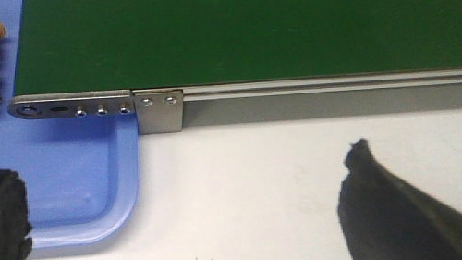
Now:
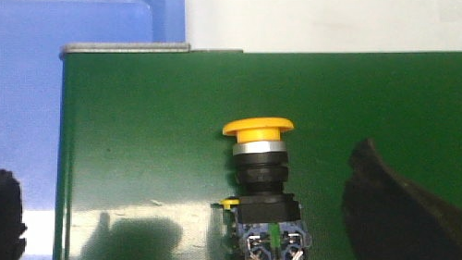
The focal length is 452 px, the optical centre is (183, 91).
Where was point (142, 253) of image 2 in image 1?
[88, 50]
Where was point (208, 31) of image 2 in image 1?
out of view
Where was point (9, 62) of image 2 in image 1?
out of view
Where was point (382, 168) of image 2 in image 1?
on the gripper
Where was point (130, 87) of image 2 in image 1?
out of view
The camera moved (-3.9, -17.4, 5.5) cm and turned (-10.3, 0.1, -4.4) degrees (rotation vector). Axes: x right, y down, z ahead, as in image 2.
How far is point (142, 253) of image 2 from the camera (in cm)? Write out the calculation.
In image 1: (88, 50)
Lens distortion: small
With the camera's turn undone = (88, 50) rotated by (10.3, -0.1, 4.4) degrees = (91, -42)
Disparity in y = -42 - 253 = -295 px
Pixels from centre = -42 - 91 = -133 px
Depth = (focal length * move down - pixels from centre * move ahead) / disparity = (452 * (-17.4) - (-133) * 5.5) / (-295) = (-7864.8 - (-731.5)) / (-295) = -7133.3 / (-295) = 24.2 cm
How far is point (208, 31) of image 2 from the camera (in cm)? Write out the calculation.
In image 1: out of view, so can't triangulate
Depth: about 35.2 cm
